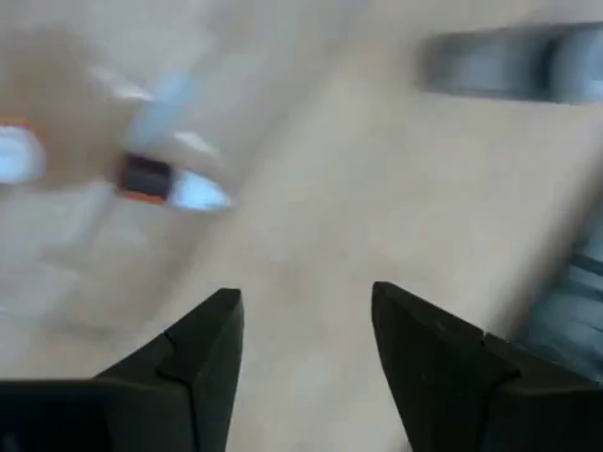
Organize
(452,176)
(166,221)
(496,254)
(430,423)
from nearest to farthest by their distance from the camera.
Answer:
(430,423) → (166,221) → (452,176) → (496,254)

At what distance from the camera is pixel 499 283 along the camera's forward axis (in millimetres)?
387

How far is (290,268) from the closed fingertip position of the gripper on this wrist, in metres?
0.14

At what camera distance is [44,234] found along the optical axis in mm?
162

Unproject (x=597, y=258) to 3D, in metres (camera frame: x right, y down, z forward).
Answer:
(0.259, 0.028, 0.376)

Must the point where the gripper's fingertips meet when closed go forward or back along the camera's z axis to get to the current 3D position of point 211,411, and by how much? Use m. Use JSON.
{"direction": "back", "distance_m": 0.041}

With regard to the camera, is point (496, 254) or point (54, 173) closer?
point (54, 173)

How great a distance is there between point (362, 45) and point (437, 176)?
0.12 meters

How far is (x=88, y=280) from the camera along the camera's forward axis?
179mm

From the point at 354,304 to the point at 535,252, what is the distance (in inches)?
8.07

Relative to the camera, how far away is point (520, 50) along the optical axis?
209 mm

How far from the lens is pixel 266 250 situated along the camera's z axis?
0.23 meters

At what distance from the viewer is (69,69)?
15.0cm

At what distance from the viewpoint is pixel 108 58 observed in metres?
0.16

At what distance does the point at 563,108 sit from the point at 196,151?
31.5 cm

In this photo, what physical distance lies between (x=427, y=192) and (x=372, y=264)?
6.4cm

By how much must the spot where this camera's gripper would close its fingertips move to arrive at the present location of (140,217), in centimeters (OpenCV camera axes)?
(-7.8, -2.3, 7.6)

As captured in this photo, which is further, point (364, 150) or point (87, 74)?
point (364, 150)

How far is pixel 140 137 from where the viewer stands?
173 mm

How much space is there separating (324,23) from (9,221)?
0.17 metres

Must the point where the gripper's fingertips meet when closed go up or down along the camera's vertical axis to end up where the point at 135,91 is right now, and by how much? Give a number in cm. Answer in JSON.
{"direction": "up", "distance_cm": 7.6}

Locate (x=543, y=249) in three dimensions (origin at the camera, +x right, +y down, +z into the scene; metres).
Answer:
(0.223, 0.022, 0.393)

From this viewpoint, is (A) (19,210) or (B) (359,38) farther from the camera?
(B) (359,38)

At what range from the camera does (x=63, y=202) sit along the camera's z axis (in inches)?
6.42

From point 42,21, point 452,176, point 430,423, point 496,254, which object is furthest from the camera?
point 496,254

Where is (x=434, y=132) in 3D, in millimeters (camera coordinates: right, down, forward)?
(87, -62, 277)

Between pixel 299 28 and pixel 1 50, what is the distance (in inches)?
4.95
